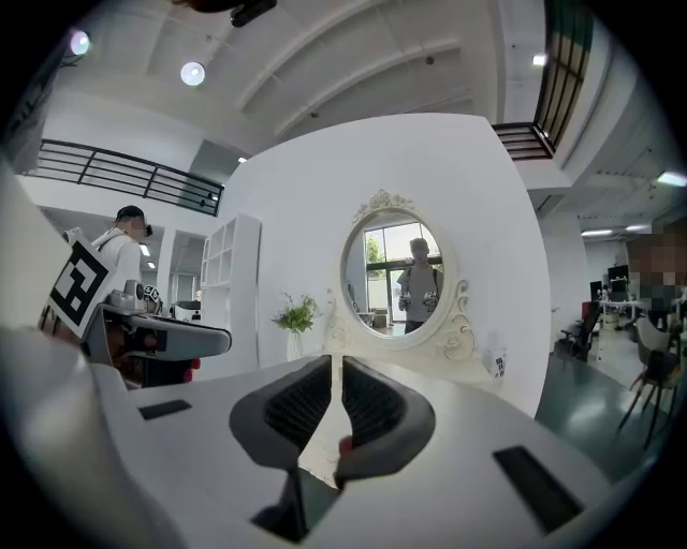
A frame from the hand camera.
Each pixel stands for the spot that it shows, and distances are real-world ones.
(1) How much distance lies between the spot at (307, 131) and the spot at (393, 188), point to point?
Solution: A straight line from the spot at (307, 131) to the spot at (393, 188) would be 484.7 cm long.
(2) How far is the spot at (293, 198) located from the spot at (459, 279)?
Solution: The distance separating the spot at (293, 198) and the spot at (459, 279) is roughly 116.8 cm.
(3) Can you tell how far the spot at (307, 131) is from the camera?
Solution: The depth of the spot at (307, 131) is 361.5 cm.
